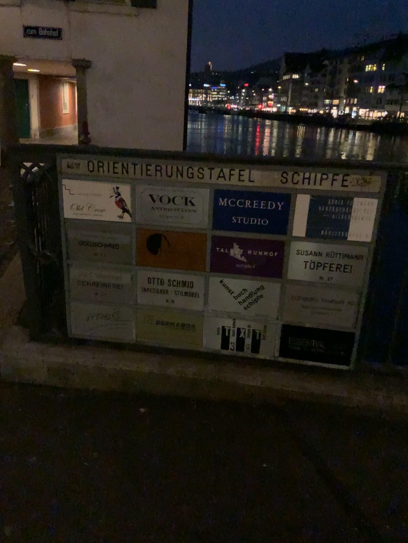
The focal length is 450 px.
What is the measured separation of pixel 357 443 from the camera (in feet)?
6.21

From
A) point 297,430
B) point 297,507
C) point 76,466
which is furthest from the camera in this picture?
point 297,430

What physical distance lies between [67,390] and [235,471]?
97cm

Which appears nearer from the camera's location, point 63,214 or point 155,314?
point 63,214

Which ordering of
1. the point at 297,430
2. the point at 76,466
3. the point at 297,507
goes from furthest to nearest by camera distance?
1. the point at 297,430
2. the point at 76,466
3. the point at 297,507

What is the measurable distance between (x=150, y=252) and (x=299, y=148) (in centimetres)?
80

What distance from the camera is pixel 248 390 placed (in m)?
2.15

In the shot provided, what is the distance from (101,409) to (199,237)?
0.92 meters

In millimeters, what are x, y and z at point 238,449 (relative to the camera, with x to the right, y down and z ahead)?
(139, 728, 1845)

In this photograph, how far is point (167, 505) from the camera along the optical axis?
5.25 feet

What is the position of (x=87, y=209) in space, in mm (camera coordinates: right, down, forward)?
(-538, -283, 2065)

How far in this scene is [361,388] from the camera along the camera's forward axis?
6.95 feet

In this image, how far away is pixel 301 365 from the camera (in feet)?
7.14

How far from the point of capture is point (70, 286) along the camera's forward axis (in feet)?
7.31

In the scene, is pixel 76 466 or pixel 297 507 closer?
pixel 297 507

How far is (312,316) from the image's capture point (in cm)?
207

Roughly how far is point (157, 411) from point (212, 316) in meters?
0.51

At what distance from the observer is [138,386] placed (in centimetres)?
223

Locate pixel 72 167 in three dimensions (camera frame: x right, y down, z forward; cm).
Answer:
(-59, -47, 202)

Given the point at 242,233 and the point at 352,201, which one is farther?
the point at 242,233

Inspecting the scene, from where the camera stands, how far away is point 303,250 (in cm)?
197

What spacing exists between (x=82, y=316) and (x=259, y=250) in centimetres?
96

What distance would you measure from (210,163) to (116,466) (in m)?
1.29
